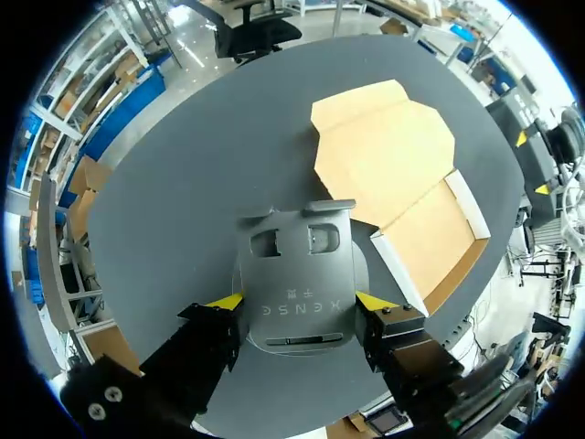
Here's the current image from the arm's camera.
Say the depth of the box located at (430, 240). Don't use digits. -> Two hundred sixty millimetres
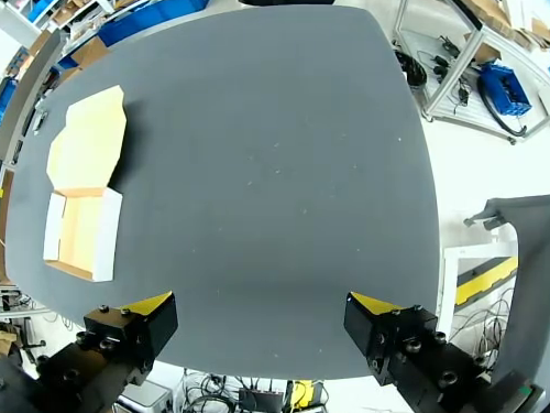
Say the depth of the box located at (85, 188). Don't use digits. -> Two hundred ninety-four millimetres
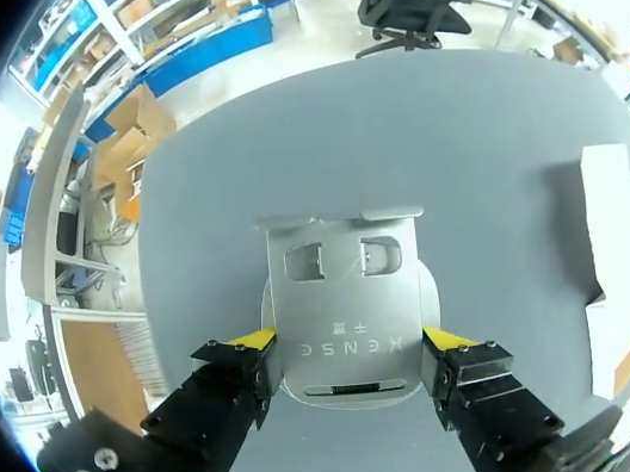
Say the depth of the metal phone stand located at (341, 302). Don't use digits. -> One hundred one millimetres
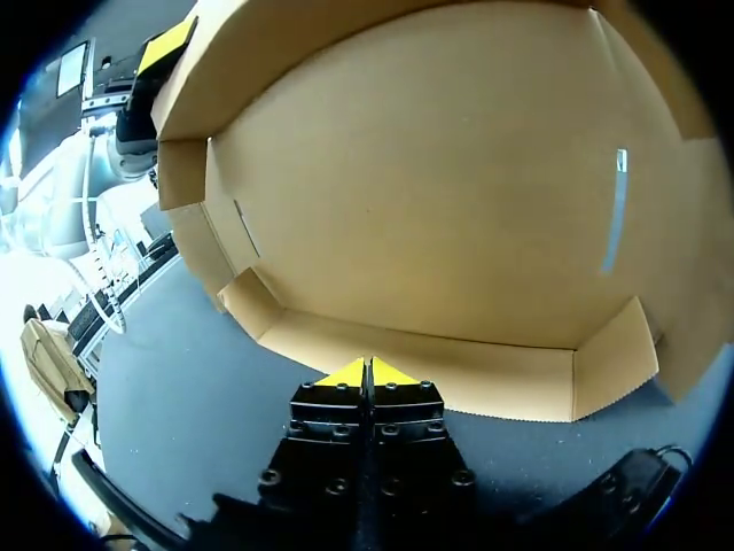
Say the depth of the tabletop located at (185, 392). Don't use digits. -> One hundred twenty-one millimetres
